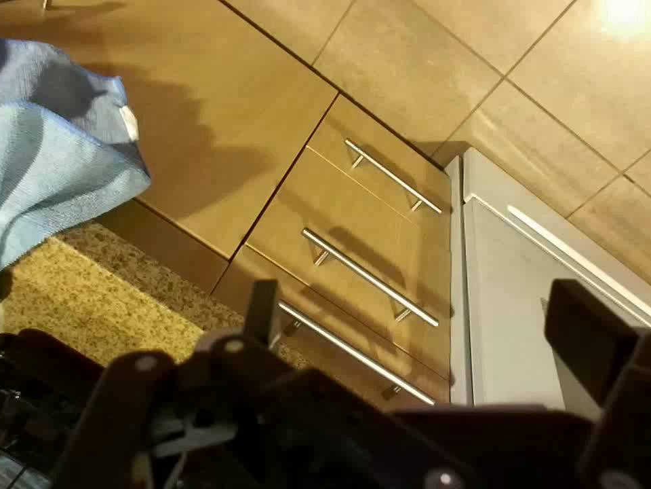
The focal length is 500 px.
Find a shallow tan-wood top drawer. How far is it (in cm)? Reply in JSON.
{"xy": [344, 145], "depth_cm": 89.5}
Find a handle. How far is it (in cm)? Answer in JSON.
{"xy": [329, 250], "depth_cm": 59.3}
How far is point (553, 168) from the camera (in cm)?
114.5
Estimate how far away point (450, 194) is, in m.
1.041
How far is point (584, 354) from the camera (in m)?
0.138
